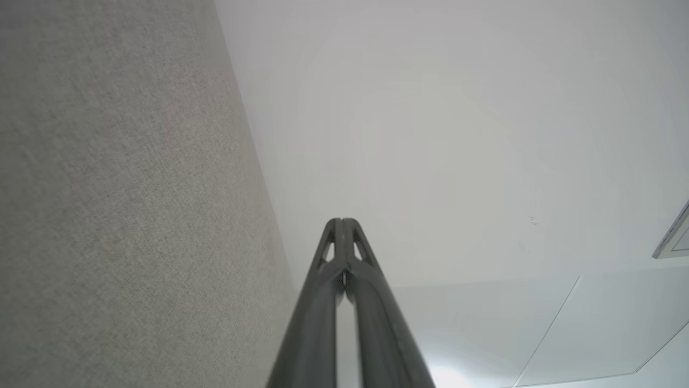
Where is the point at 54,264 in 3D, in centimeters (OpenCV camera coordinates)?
(-14.1, 4.1, 12.5)

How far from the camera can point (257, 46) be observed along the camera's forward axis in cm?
49.0

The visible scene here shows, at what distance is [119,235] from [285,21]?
1.458 feet

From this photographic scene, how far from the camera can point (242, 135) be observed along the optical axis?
0.356m

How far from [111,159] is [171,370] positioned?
0.158 m

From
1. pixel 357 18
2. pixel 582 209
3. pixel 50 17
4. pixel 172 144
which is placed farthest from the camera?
pixel 582 209

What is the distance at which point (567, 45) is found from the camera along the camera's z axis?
425mm

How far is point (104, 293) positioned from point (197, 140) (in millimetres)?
142

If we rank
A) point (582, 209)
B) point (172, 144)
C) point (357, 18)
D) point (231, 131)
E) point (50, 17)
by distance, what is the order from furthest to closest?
point (582, 209) > point (357, 18) > point (231, 131) > point (172, 144) > point (50, 17)

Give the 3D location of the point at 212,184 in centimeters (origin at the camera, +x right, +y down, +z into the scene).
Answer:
(-12.7, 0.1, 26.3)

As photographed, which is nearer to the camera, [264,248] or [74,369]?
[74,369]

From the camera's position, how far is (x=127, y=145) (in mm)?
171

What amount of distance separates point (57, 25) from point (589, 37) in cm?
64.1

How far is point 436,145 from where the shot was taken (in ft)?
1.832

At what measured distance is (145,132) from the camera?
0.186m

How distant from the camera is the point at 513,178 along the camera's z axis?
575 millimetres

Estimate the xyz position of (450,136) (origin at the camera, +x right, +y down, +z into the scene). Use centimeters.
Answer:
(22.4, -9.7, 54.4)

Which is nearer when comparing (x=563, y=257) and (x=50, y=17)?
(x=50, y=17)

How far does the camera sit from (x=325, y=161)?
612 mm

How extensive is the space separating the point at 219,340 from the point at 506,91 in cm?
57.3

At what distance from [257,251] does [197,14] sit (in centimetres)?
28.2

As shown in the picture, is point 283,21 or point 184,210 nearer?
point 184,210

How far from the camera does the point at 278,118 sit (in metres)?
0.564
